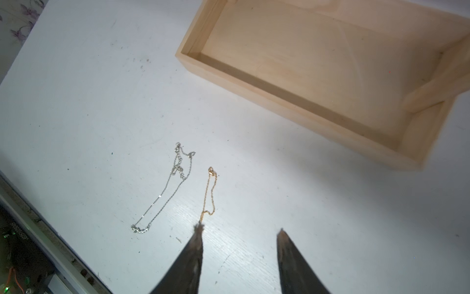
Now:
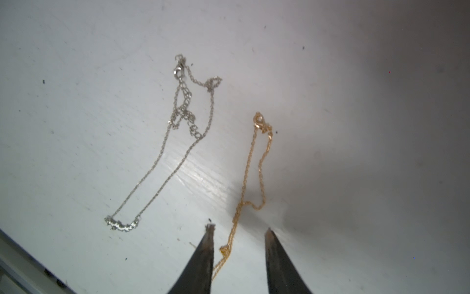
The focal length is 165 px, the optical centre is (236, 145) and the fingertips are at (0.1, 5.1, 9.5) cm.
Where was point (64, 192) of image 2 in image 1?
[110, 212]
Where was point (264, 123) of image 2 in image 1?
[213, 171]
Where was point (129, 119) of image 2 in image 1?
[152, 171]
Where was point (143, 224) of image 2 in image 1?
[151, 228]
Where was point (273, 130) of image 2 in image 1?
[217, 174]
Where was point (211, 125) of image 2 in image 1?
[190, 173]
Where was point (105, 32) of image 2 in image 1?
[146, 132]
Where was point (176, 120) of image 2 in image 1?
[174, 171]
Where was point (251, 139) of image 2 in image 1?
[208, 178]
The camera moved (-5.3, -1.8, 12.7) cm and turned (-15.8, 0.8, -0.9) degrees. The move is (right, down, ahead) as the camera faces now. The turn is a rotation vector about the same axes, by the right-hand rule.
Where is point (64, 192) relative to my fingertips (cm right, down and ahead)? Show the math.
In image 1: (110, 212)
Lens distortion: small
Corrected for the turn = (110, 212) rotated by (15.8, -0.8, 0.9) degrees = (114, 162)
Disparity in x = 114 - 64 = 50 px
Pixels from centre = 114 - 236 = -122 px
Depth = (focal length · move right - pixels from centre · move ahead) / disparity = (165 · (-5.3) - (-122) · 12.7) / 50 = (-874.5 - (-1549.4)) / 50 = 674.9 / 50 = 13.5 cm
Right of the camera ≈ -14.1 cm
Down from the camera ≈ 3.6 cm
Offset = (right, down, depth) - fingertips = (-14.1, 3.6, 13.5) - (0.1, 5.1, 9.5) = (-14.2, -1.5, 4.0) cm
Would closing now pinch that exact spot? no
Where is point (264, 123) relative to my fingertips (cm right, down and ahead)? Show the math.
In image 1: (213, 171)
Lens distortion: small
Corrected for the turn = (213, 171) rotated by (15.8, -0.8, 0.9) degrees = (211, 125)
Disparity in x = 211 - 264 = -53 px
Pixels from centre = 211 - 236 = -25 px
Depth = (focal length · move right - pixels from centre · move ahead) / disparity = (165 · (-5.3) - (-25) · 12.7) / (-53) = (-874.5 - (-317.5)) / (-53) = -557 / (-53) = 10.5 cm
Right of the camera = (x - centre x) · depth / focal length = (264 - 236) · 10.5 / 165 = 1.8 cm
Down from the camera = (y - centre y) · depth / focal length = (123 - 145) · 10.5 / 165 = -1.4 cm
Offset = (right, down, depth) - fingertips = (1.8, -1.4, 10.5) - (0.1, 5.1, 9.5) = (1.7, -6.5, 1.0) cm
Would closing now pinch that exact spot? no
